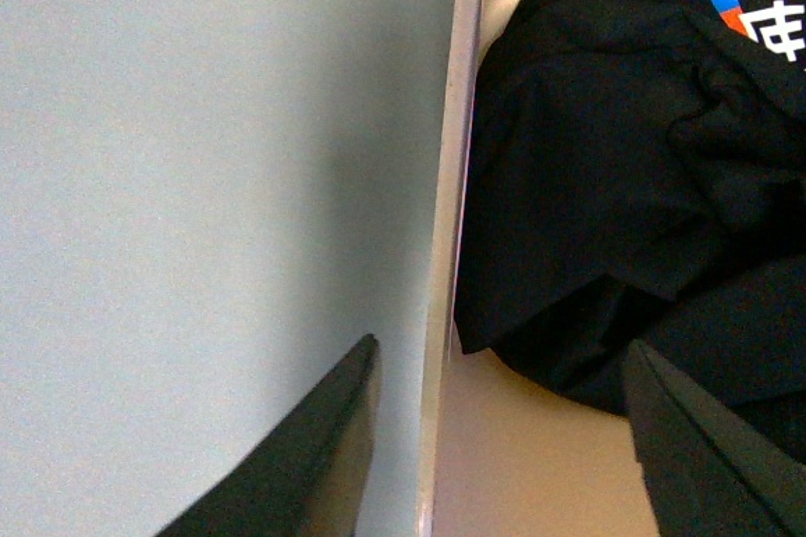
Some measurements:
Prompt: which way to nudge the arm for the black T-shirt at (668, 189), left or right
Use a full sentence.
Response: From the hand's current position, the black T-shirt at (668, 189) is to the right.

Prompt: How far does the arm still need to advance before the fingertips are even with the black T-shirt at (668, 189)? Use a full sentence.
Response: The remaining forward travel before the fingers are even with the black T-shirt at (668, 189) is 156 mm.

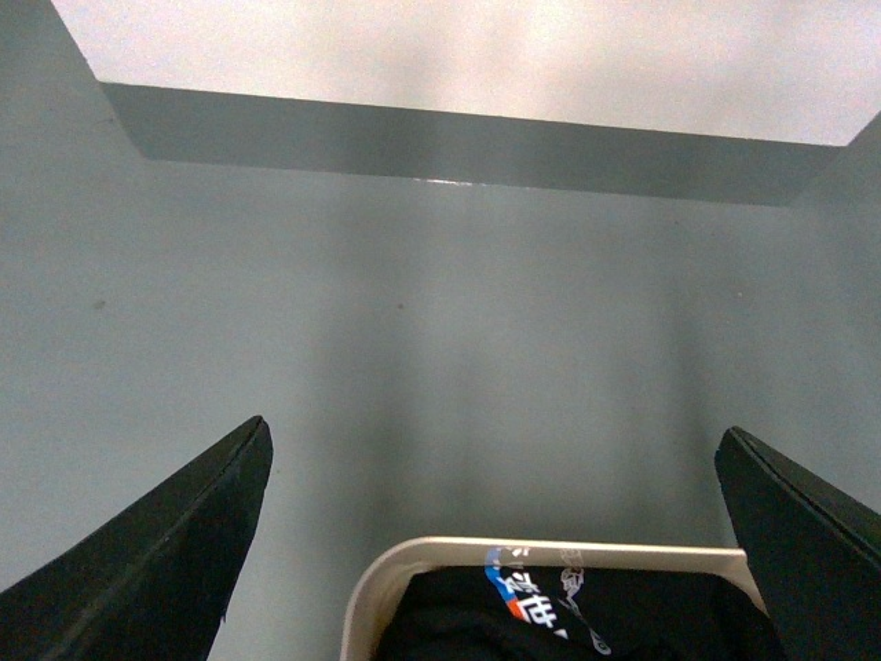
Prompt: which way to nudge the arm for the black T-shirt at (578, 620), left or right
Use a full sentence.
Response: From the hand's current position, the black T-shirt at (578, 620) is to the right.

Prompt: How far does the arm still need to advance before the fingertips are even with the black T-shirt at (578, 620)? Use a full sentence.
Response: The remaining forward travel before the fingers are even with the black T-shirt at (578, 620) is 190 mm.

